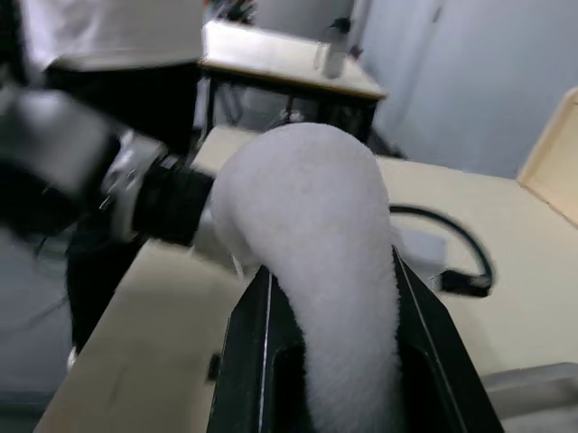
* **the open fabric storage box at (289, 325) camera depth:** not in frame
